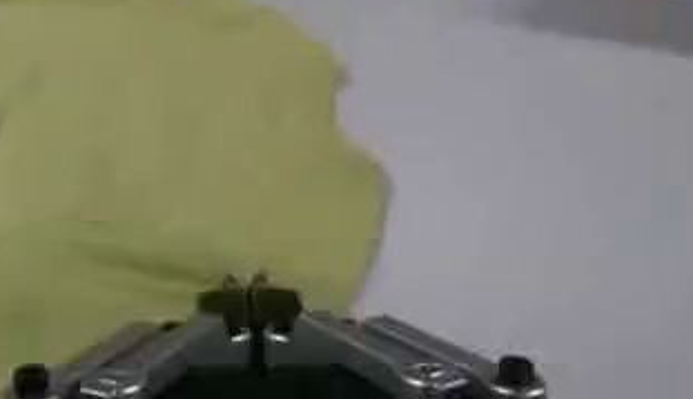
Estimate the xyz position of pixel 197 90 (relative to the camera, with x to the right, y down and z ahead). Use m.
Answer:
(-0.103, -0.074, 0.493)

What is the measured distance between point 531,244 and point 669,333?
0.076 meters

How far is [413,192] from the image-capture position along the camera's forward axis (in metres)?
0.435

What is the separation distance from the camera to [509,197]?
0.450 m

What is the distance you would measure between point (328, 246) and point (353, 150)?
0.097 m

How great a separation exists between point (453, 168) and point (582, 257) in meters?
0.093

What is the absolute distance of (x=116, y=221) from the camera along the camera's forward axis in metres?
0.363

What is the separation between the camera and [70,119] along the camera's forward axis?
0.439 m

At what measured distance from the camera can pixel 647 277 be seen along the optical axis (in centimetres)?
40.8

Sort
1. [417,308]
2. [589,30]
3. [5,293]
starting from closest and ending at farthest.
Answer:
[5,293]
[417,308]
[589,30]

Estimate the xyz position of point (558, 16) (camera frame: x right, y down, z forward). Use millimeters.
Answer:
(198, -174, 727)

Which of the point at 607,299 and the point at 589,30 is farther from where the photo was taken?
the point at 589,30

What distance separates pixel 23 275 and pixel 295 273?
0.127 m

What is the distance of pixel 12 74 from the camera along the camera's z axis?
0.471 m

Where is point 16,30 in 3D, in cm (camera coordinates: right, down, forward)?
(-25.1, -12.8, 52.5)

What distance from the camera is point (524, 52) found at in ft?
2.095

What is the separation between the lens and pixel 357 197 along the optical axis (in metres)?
0.420

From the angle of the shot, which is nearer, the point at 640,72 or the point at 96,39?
the point at 96,39

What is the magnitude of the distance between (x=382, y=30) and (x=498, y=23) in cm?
12.2

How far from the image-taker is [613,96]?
59.0cm

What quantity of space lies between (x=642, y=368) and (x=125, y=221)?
9.75 inches

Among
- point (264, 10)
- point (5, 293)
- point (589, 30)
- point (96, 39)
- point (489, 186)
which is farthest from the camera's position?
point (589, 30)
